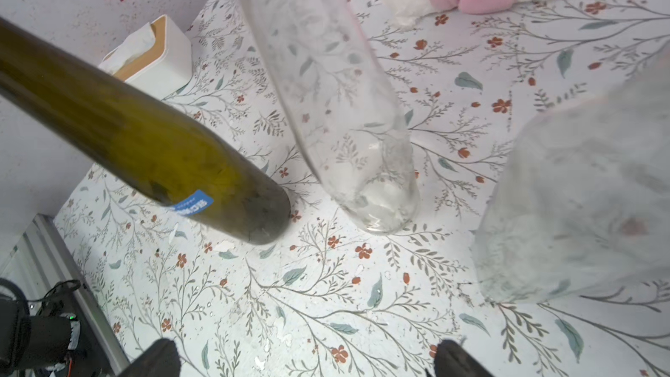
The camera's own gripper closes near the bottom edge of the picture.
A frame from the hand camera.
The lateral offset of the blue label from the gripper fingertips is 8 centimeters left.
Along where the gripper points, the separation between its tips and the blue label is 13 centimeters.
